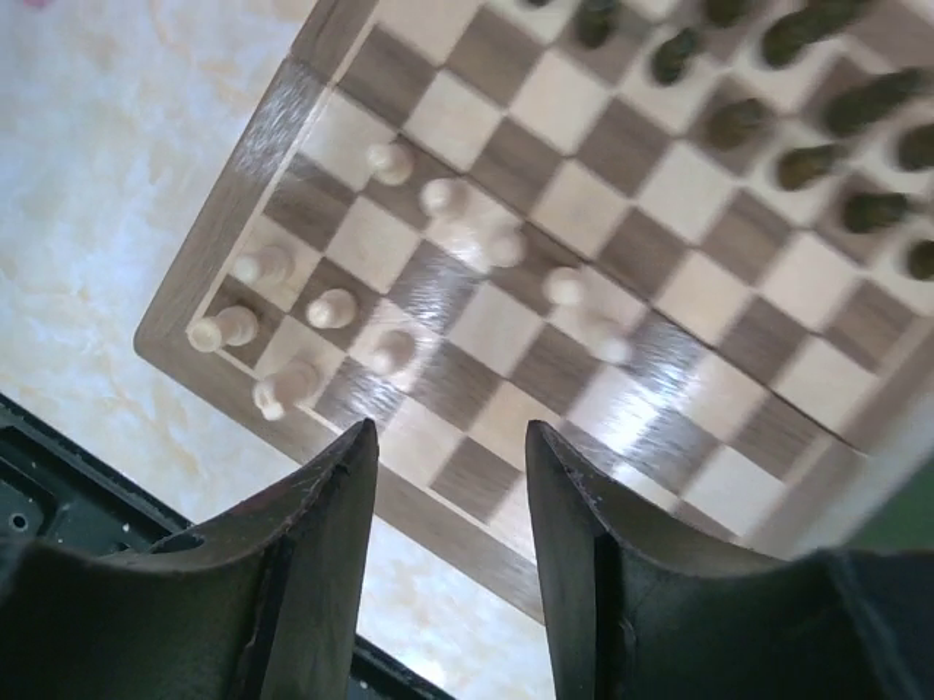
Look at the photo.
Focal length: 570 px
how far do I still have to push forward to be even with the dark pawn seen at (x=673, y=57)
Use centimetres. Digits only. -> 12.5
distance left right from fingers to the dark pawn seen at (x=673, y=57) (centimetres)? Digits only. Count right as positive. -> 7.6
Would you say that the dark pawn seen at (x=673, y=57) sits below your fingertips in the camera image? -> no
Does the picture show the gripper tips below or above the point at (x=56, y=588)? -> above
